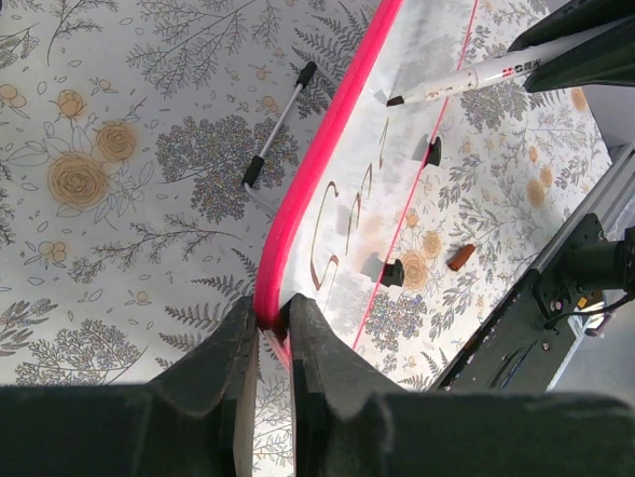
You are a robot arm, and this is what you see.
How far apart are the jaw tips and the marker at (504, 67), in inches? Leave out the unit.
Answer: 5.1
